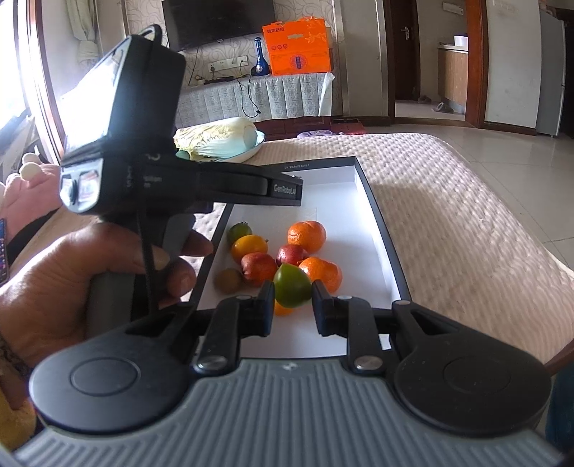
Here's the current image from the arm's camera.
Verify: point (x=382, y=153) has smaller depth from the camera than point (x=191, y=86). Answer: Yes
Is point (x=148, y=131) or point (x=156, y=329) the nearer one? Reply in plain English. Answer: Checking point (x=148, y=131) against point (x=156, y=329), the one with less depth is point (x=156, y=329).
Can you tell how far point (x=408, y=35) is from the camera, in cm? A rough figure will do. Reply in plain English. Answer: From the lens, point (x=408, y=35) is about 253 centimeters away.
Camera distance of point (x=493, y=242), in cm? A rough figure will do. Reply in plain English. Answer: Looking through the camera, point (x=493, y=242) is about 26 centimeters away.
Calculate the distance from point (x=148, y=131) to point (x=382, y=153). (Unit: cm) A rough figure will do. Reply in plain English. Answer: The actual distance between point (x=148, y=131) and point (x=382, y=153) is close to 48 centimeters.
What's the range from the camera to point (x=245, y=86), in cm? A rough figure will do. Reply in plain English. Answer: In camera coordinates, point (x=245, y=86) has a depth of 165 centimeters.
